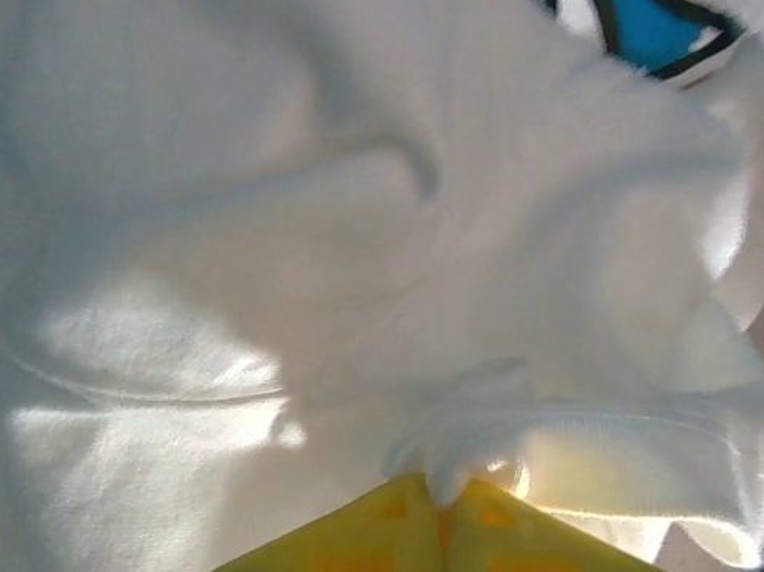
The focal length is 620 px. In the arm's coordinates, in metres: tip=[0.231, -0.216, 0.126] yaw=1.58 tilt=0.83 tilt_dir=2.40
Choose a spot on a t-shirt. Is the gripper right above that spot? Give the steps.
T-shirt: pixel (324, 230)
Spot straight below the gripper: (304, 466)
Error right in the image ≈ -0.006 m, ignoring height (the point only appears right of the landing spot because of the viewpoint)
Error up in the image ≈ 0.049 m
Image right, in the arm's axes = (cos(yaw), sin(yaw)) = (cos(1.58), sin(1.58)) = (-0.009, 1.000)
Image up, in the arm's axes = (-sin(yaw), cos(yaw)) = (-1.000, -0.009)
Move = error right · image right + error up · image up = -0.006 · (-0.009, 1.000) + 0.049 · (-1.000, -0.009) = (-0.049, -0.006) m
Target = tip + move = (0.231, -0.216) + (-0.049, -0.006) = (0.182, -0.222) m
Length of the move = √((-0.049)² + (-0.006)²) = 0.049 m
Lined up (within 0.02 m)? 0.049 ≥ 0.02, so no
